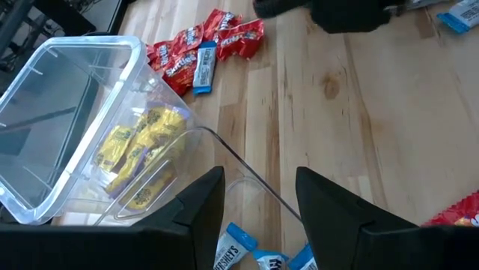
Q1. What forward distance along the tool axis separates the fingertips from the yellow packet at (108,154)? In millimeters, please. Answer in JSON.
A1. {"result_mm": 271}

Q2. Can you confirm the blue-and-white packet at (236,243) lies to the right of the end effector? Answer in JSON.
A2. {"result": false}

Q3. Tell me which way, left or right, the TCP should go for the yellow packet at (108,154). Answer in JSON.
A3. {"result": "left"}

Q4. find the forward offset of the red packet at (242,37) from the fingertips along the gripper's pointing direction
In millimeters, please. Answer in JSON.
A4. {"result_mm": 296}

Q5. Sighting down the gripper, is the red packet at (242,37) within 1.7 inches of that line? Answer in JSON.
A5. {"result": false}

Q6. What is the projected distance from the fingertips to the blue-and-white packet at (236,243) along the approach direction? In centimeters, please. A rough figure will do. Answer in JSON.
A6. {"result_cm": 10}

